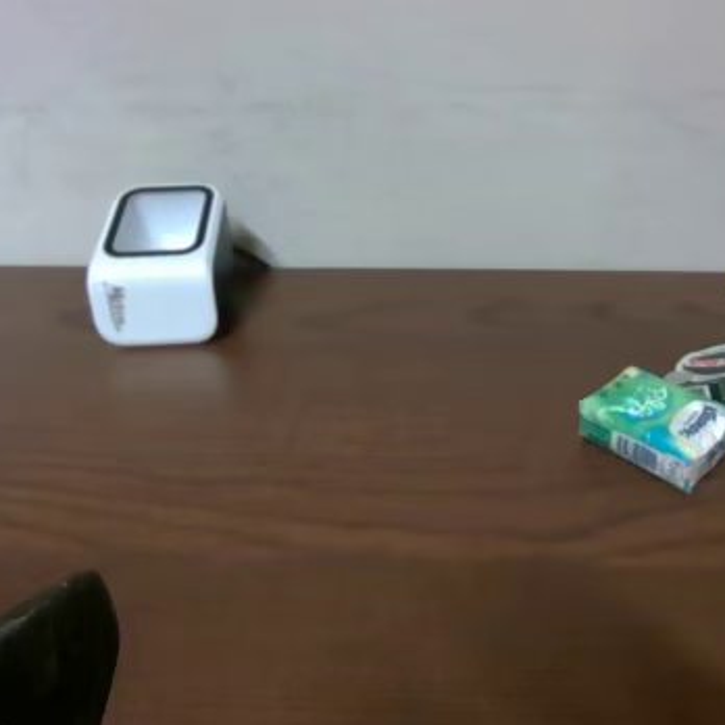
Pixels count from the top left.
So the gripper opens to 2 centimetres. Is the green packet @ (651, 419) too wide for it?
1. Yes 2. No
1
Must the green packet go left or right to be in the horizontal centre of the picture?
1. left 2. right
1
